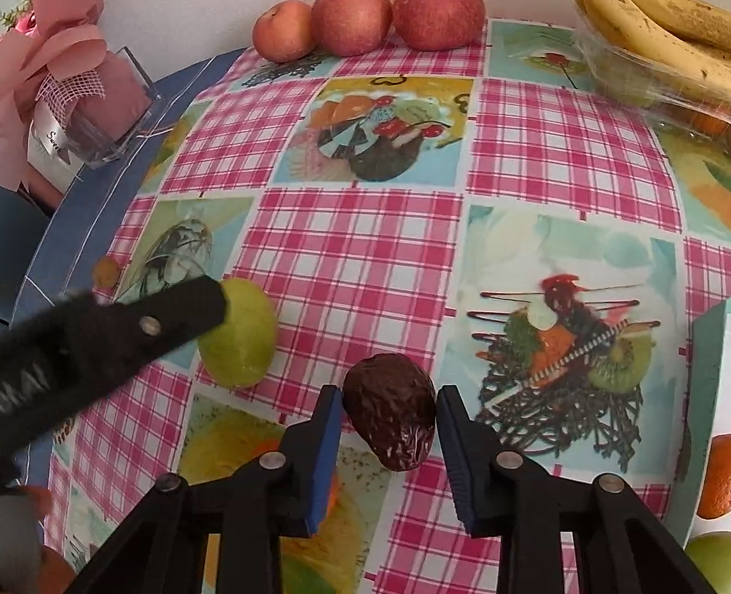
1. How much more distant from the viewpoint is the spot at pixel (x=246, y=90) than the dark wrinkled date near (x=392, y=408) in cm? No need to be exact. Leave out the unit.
17
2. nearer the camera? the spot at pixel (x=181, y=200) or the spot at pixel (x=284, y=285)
spot at pixel (x=284, y=285)
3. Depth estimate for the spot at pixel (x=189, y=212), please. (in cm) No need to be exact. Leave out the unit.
23
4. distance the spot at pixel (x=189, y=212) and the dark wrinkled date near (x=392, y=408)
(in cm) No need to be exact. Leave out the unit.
21
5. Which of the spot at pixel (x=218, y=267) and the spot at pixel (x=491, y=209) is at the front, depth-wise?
spot at pixel (x=491, y=209)
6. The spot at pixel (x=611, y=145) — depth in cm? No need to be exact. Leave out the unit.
15
